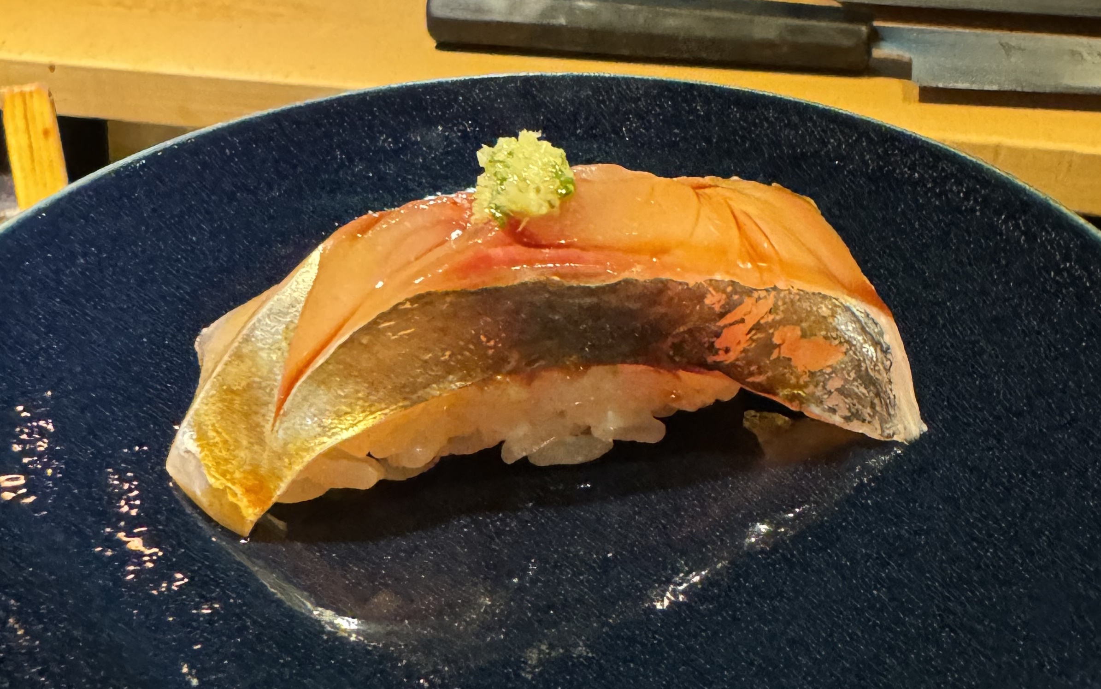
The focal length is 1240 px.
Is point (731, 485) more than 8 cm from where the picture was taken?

Yes

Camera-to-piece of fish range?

The camera is 12.7 cm from the piece of fish.

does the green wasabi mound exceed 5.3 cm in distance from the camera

Yes

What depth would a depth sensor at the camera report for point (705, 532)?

About 12.4 cm from the camera.

